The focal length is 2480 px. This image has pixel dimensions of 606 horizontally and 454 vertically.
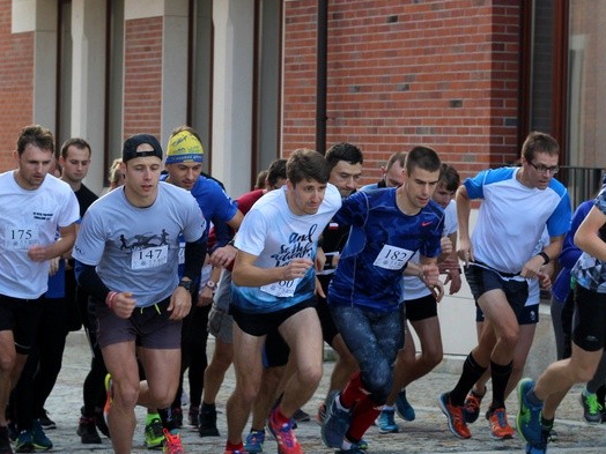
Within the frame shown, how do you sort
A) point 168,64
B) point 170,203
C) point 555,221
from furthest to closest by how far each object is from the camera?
point 168,64 → point 555,221 → point 170,203

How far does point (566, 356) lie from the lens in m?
16.0

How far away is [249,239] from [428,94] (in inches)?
408

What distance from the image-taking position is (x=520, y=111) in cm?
2202

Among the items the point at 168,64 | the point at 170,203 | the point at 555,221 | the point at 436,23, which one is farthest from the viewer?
the point at 168,64

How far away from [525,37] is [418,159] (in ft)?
30.1

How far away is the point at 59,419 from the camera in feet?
54.6

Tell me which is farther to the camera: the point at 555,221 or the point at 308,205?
the point at 555,221

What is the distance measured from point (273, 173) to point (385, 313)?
222 cm

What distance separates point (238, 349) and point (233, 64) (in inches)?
559

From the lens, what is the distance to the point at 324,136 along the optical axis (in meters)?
24.6

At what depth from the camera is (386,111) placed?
23532 millimetres

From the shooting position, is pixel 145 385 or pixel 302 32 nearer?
pixel 145 385

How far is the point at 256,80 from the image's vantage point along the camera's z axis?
27.2m

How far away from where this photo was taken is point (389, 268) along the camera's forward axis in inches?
528

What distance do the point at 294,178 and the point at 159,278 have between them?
0.86 metres

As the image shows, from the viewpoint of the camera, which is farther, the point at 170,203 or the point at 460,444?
the point at 460,444

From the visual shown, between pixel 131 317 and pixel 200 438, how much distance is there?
10.4ft

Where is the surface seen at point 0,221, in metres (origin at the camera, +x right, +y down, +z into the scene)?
(-1.69, -0.03, 13.85)

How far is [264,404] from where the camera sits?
1383cm

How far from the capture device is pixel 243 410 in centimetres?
1298

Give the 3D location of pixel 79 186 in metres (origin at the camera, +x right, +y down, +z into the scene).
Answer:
(-1.39, -0.25, 15.42)

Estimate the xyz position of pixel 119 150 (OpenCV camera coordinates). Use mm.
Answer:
(-2289, -953, 31035)
